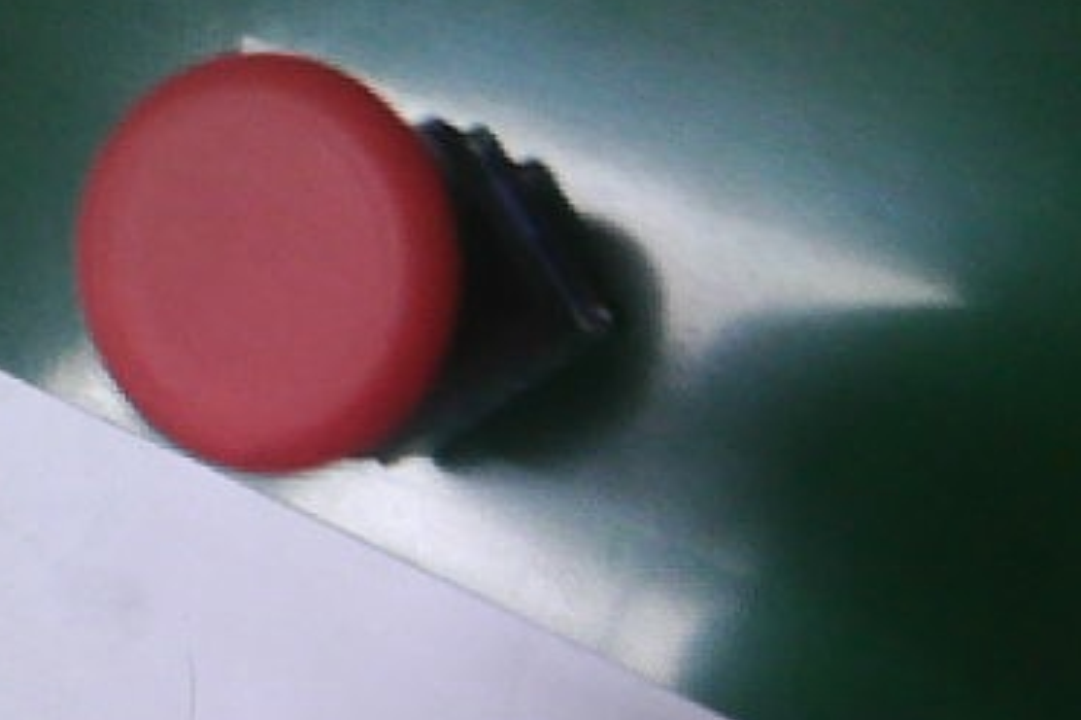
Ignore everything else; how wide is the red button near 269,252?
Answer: To grasp the red button near 269,252, the gripper must open about 3.6 centimeters.
